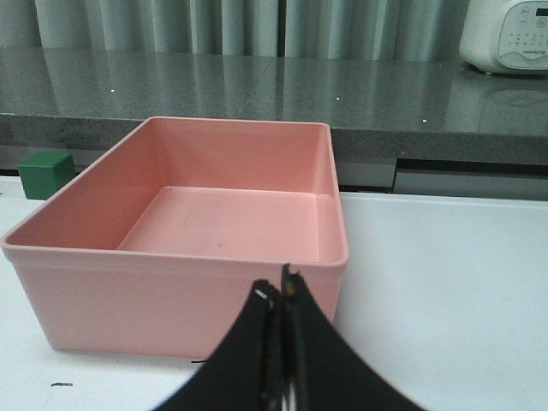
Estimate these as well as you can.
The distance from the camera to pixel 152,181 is 556 millimeters.
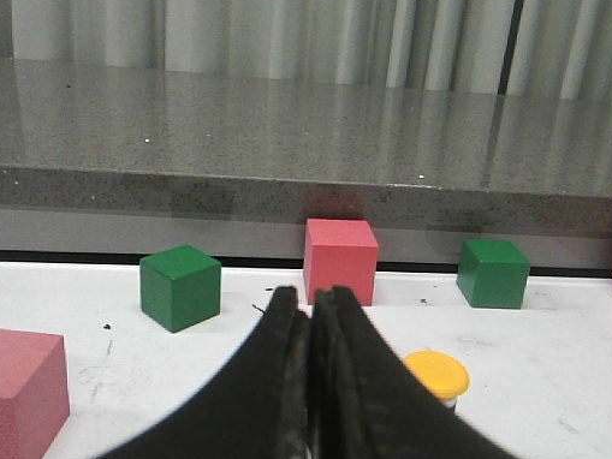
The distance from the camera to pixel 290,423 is 71 millimeters.
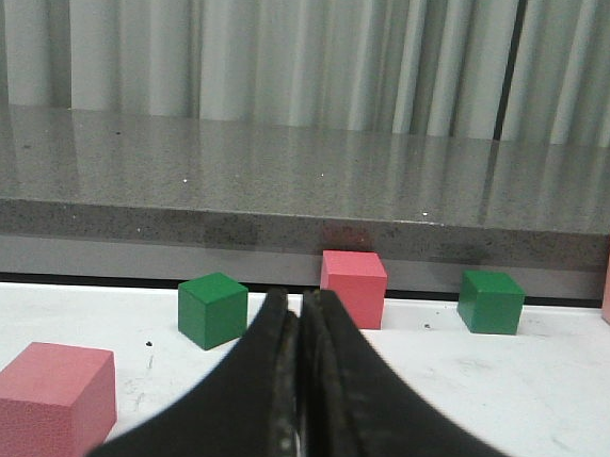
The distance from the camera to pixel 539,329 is 566 millimeters.
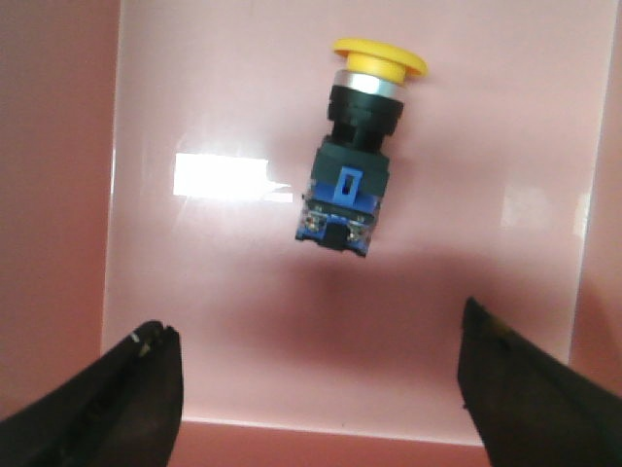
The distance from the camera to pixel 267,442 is 217 millimeters.
